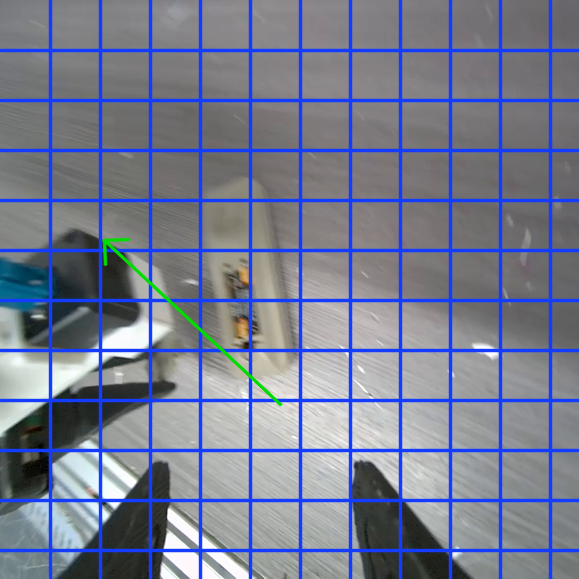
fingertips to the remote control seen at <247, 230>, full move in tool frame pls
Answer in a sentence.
I'd say 0.4 in left, 0.9 in up and 6.3 in forward.

